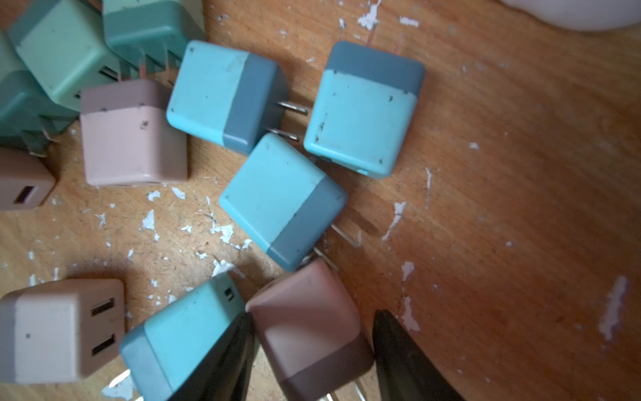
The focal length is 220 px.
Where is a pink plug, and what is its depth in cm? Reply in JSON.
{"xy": [312, 336], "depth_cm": 8.2}
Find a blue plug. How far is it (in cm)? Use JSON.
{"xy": [183, 333], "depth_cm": 10.0}
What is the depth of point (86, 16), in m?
0.113
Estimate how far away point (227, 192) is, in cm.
10.0
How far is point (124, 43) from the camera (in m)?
0.109
